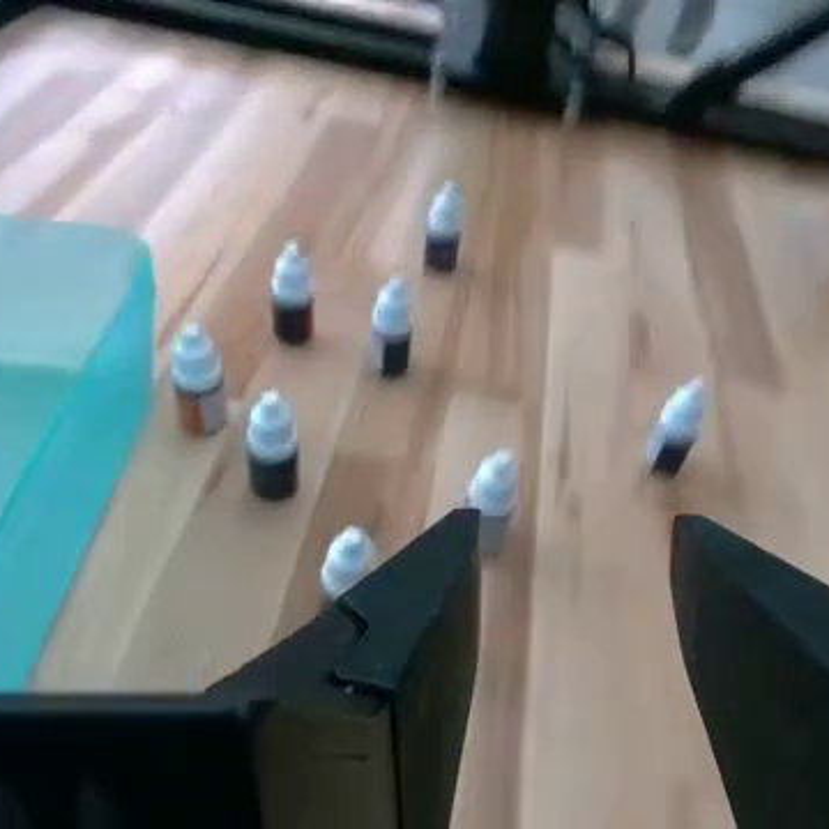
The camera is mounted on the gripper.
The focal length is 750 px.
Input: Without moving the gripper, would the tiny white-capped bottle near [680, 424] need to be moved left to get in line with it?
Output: Yep
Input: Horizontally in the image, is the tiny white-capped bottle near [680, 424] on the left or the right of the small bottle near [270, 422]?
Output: Right
